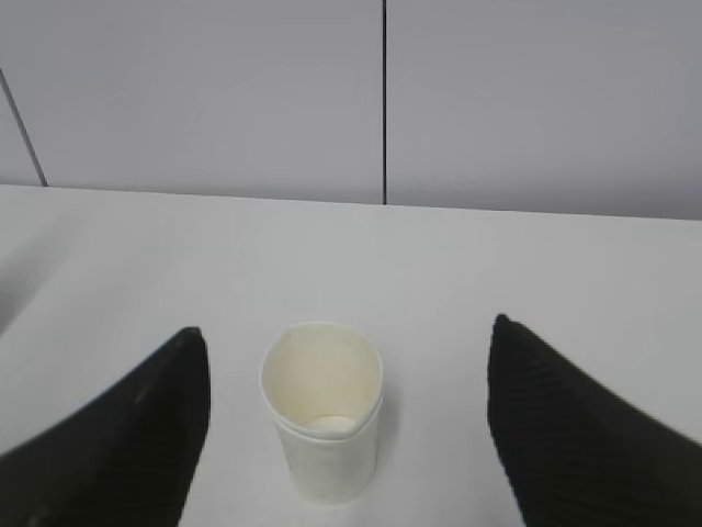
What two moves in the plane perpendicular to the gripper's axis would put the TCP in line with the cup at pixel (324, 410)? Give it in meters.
left by 0.013, down by 0.176
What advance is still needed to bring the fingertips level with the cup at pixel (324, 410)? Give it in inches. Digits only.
7.2
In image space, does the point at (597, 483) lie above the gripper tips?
no
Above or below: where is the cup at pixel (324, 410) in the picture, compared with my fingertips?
below
